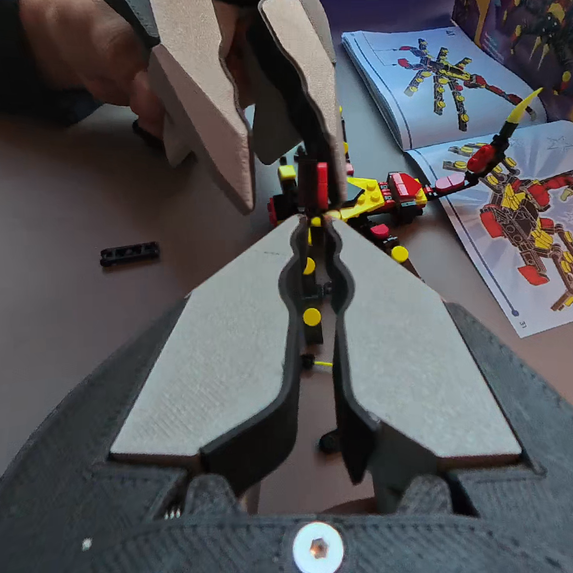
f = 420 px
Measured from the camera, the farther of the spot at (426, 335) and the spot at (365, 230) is the spot at (365, 230).
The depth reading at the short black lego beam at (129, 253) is 22.4 cm.
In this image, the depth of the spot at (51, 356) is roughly 20.3 cm.
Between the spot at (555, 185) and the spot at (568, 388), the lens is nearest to the spot at (568, 388).
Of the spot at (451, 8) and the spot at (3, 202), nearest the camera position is the spot at (3, 202).
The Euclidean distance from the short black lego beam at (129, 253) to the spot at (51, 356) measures 5.9 cm.
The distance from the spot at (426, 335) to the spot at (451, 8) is 38.9 cm.
